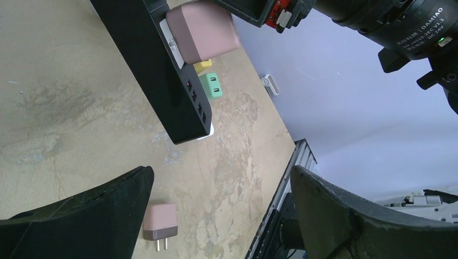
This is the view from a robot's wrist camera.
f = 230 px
### Does forward motion of 0.1 m put the gripper's fingertips on the near side of the point level with the black power strip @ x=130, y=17? Write 1 for yes and 0 for no.
0

### The black power strip is the target. Which way does the green plug have to move in the image to reach it, right or left?
left

### to bring the green plug to the black power strip, closer to camera or farther from camera?
closer

